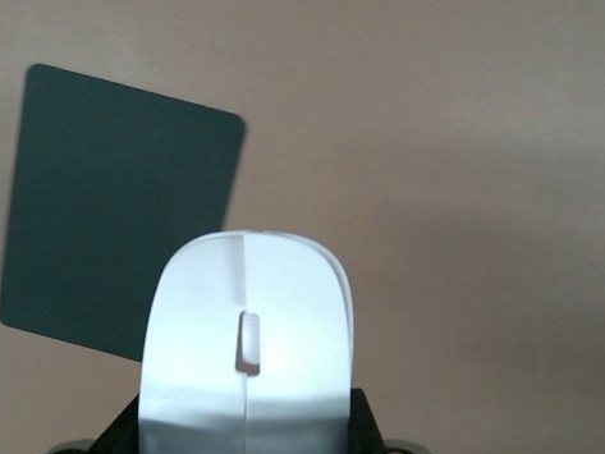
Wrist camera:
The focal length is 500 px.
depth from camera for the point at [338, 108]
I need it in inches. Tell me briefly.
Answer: From the lens, the point at [338, 108] is about 13.9 in away.
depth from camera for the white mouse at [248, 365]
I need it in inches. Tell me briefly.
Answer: From the lens, the white mouse at [248, 365] is about 5.1 in away.
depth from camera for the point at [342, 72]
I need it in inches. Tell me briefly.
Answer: From the lens, the point at [342, 72] is about 13.7 in away.
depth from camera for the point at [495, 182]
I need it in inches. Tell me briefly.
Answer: From the lens, the point at [495, 182] is about 14.3 in away.
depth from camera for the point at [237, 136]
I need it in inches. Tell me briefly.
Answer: From the lens, the point at [237, 136] is about 14.0 in away.
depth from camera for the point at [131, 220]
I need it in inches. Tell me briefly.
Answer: From the lens, the point at [131, 220] is about 14.4 in away.
